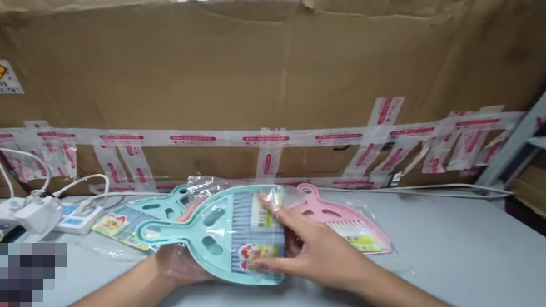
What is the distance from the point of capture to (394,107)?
49.5 centimetres

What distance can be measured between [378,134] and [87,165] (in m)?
0.59

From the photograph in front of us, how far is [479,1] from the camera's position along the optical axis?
1.340 ft

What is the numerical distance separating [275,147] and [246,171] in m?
0.11

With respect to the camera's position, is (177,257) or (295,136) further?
(295,136)

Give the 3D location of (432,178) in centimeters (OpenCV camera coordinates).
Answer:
(34.7, 7.5, 66.3)

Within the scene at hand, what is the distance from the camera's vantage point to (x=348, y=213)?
52.7 centimetres

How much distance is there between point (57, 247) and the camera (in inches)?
14.75

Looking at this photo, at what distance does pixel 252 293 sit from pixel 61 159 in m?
0.49

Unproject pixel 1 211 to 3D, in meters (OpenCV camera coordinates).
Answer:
(-0.524, 0.149, 0.425)

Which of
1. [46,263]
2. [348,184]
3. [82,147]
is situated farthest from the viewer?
[348,184]

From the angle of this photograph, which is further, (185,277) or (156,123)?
(156,123)

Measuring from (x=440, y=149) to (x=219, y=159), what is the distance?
43.6 cm

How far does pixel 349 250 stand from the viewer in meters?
0.33

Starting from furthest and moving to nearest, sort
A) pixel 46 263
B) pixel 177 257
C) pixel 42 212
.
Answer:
pixel 42 212 > pixel 46 263 > pixel 177 257

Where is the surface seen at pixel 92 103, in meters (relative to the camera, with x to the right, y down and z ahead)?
(-0.307, -0.113, 0.406)

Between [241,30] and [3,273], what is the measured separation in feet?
1.85

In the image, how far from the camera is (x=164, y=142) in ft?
1.52

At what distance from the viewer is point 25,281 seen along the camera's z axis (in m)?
0.33

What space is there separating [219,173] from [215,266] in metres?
0.28

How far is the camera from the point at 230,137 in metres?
0.48

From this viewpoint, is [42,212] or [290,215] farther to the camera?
[42,212]

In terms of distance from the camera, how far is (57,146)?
1.504 feet
